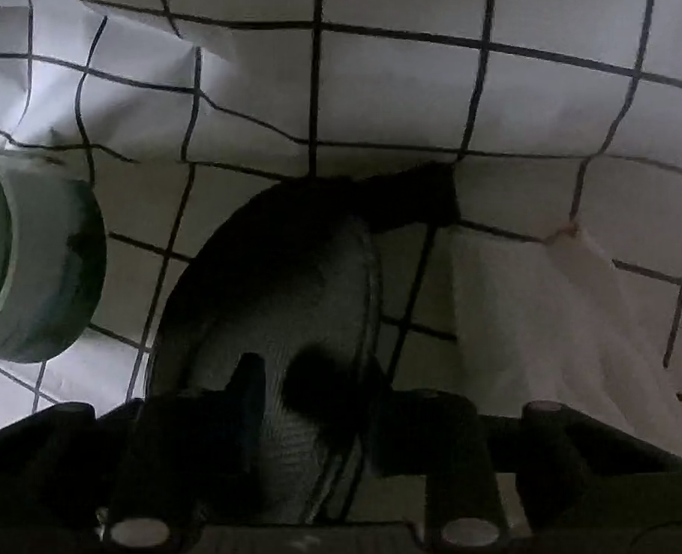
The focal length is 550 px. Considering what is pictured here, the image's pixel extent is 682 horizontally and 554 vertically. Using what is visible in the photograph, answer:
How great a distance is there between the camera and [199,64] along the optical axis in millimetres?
167

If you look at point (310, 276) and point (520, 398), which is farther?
point (520, 398)

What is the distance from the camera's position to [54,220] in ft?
0.567

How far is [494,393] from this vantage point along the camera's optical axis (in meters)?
0.169

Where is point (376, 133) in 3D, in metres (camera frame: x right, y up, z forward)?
(0.011, 0.043, 0.165)

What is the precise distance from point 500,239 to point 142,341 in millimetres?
137

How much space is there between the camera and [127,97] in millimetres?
183

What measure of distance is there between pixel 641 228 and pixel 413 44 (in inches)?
4.02

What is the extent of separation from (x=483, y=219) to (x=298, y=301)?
0.076 m

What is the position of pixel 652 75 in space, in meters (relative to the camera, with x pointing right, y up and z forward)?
(0.095, 0.058, 0.141)

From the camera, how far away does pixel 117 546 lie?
0.053 meters

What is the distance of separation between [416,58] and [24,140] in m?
0.172

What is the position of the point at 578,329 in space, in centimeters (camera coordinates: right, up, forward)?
(7.7, -1.8, 16.9)

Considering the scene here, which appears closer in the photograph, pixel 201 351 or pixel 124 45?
pixel 201 351

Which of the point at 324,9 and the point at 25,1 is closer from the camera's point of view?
the point at 324,9

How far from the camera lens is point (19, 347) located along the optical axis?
0.569 ft

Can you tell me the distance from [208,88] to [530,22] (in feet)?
0.338

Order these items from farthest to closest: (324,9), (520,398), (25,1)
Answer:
(25,1) → (520,398) → (324,9)

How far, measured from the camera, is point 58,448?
7.2 cm

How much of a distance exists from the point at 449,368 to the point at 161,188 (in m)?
0.126

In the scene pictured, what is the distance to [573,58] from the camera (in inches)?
5.57

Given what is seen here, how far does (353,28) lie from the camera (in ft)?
0.469

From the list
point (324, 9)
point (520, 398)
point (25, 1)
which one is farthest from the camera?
point (25, 1)
